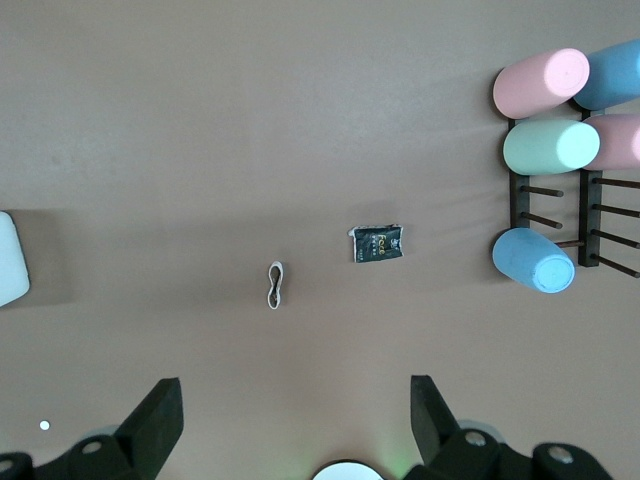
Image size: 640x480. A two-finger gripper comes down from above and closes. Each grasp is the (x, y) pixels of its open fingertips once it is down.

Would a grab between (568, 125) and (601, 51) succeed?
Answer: No

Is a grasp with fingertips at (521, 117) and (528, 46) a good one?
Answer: No

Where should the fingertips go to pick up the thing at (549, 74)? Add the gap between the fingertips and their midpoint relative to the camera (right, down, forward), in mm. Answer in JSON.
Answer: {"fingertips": [[537, 45], [548, 117]], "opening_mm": 86, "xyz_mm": [272, -197, 473]}

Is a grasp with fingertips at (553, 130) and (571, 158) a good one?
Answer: No

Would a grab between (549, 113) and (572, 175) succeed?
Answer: Yes

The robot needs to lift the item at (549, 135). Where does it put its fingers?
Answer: [[550, 181], [558, 111]]

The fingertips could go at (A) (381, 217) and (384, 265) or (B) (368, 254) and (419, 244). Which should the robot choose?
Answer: A

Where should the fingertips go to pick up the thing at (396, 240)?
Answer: [[375, 219], [378, 264]]

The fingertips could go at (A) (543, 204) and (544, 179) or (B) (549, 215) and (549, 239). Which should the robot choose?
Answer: A

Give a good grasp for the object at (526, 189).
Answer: [[543, 202], [544, 182]]

